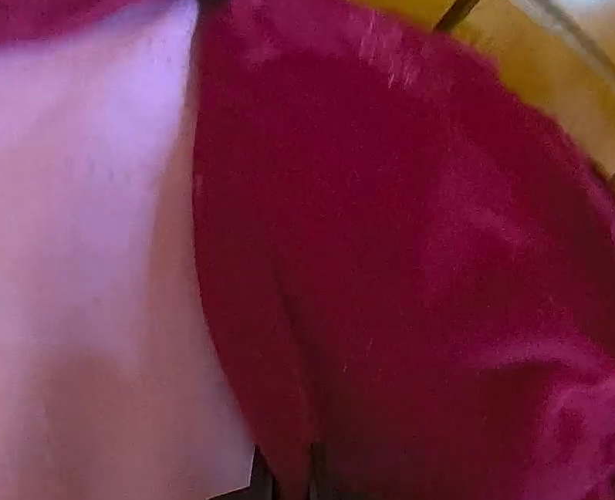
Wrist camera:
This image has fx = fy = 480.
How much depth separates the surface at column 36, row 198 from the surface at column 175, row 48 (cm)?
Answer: 8.0
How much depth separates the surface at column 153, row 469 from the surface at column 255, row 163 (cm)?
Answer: 7.5
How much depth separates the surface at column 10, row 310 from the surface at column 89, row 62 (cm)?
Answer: 7.2
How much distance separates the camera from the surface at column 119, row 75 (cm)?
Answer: 17.8
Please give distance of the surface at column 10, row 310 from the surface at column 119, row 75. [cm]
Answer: 11.5
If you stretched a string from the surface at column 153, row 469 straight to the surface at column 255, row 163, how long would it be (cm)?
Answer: 11.2
